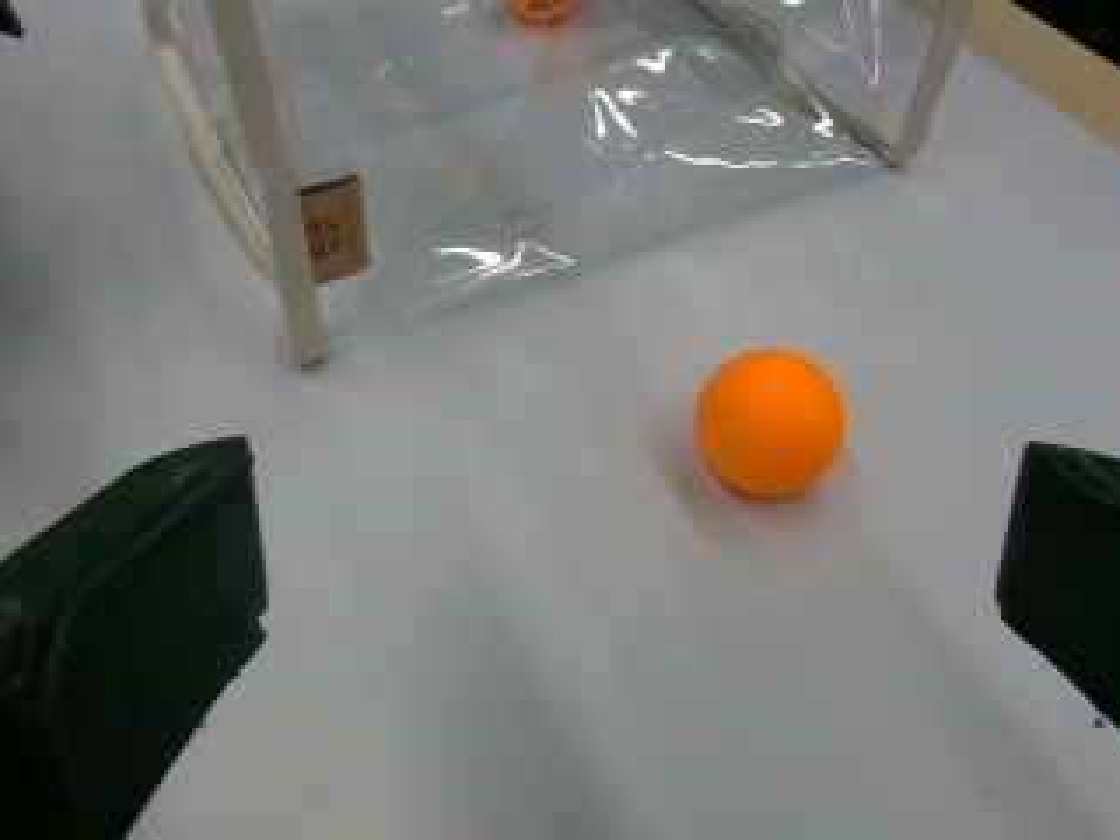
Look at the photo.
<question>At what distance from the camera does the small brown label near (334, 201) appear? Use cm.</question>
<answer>20 cm</answer>
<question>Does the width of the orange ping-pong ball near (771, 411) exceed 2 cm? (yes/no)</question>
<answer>Yes</answer>
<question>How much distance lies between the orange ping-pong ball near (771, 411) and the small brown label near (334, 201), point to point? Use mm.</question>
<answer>125 mm</answer>
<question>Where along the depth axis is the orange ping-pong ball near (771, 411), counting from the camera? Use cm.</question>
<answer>19 cm</answer>
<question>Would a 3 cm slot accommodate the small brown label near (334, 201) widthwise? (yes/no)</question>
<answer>Yes</answer>
